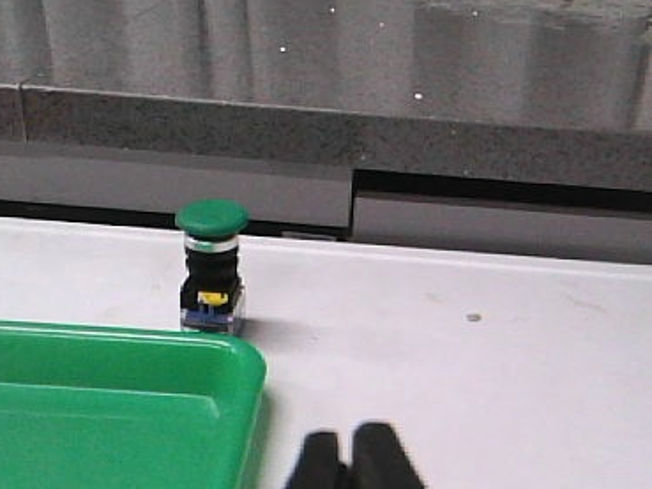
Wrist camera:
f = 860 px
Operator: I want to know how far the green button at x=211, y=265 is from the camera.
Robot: 0.459 meters.
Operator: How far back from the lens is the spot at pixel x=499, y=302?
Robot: 0.538 meters.
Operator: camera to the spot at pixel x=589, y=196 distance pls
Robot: 0.587 meters.
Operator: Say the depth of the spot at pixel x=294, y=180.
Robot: 0.597 meters.
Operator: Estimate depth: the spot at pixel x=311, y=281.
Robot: 0.558 meters.
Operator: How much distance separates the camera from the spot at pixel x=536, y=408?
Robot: 0.440 meters.
